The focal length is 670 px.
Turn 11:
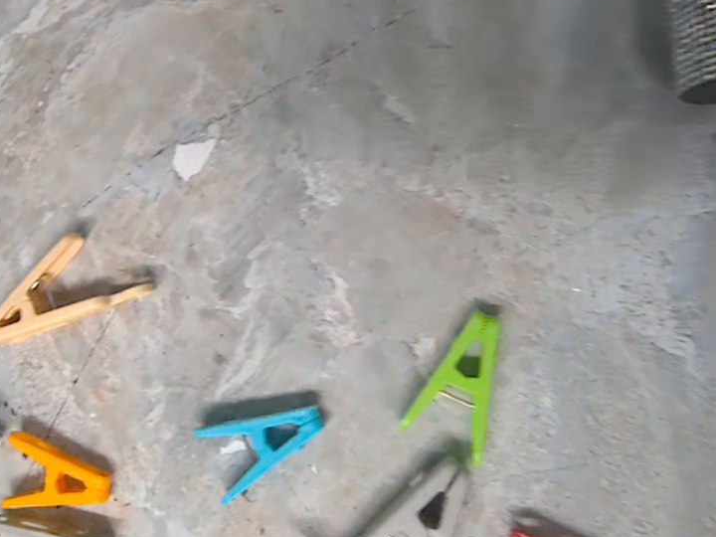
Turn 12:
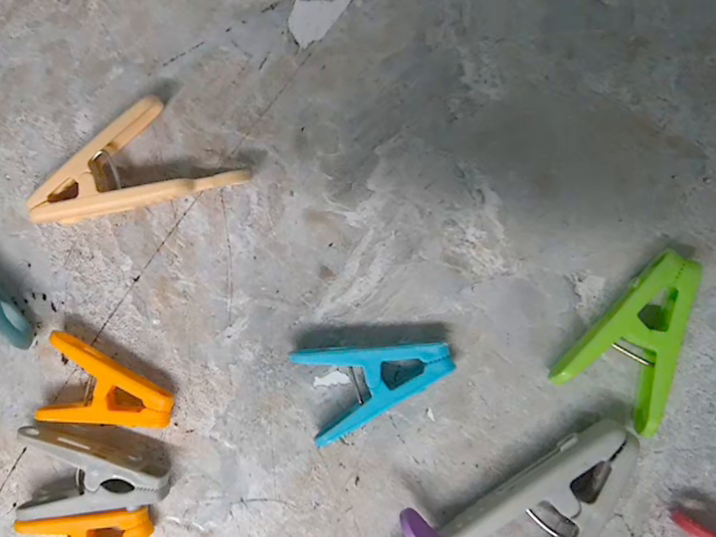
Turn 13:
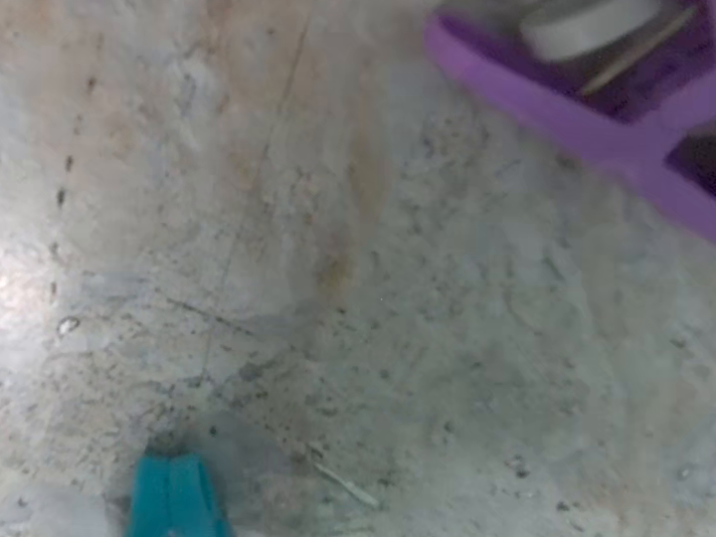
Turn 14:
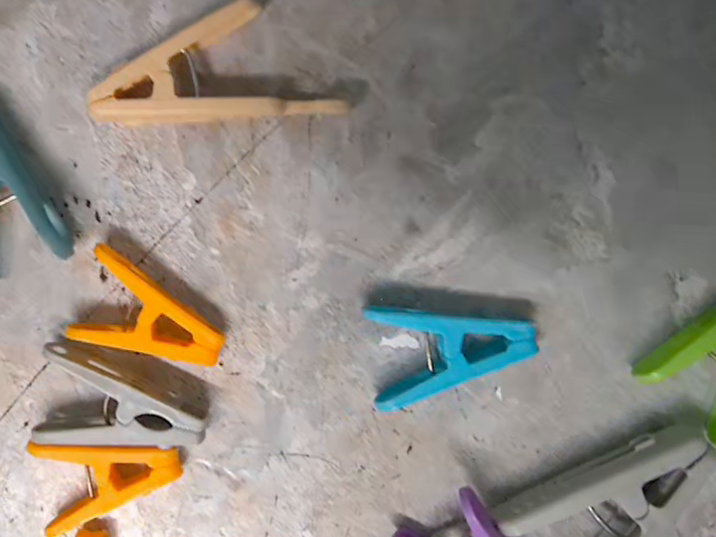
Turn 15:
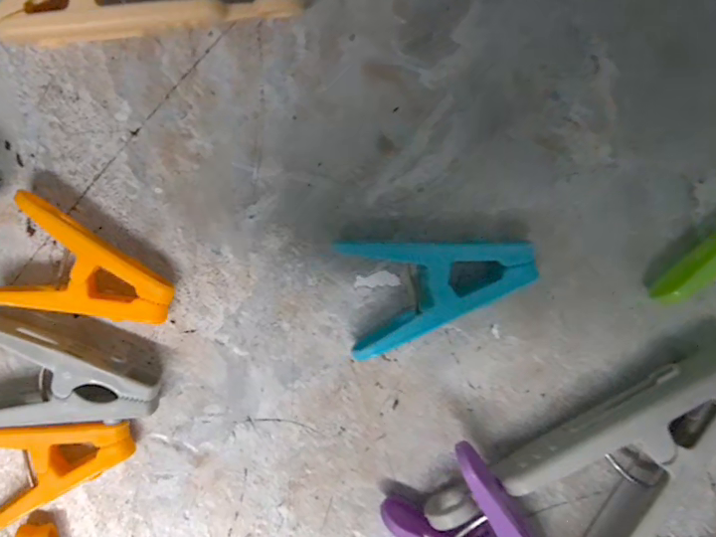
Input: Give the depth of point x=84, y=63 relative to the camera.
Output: 16.5 cm.
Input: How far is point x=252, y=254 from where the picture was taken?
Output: 17.8 cm.
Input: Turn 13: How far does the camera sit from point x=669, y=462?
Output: 11.5 cm.
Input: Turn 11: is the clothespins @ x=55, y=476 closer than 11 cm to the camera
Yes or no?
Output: No.
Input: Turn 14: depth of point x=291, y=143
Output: 20.8 cm.
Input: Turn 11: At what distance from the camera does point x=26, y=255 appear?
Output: 27.2 cm.
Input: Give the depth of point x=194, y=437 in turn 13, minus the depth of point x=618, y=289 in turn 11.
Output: -16.7 cm.
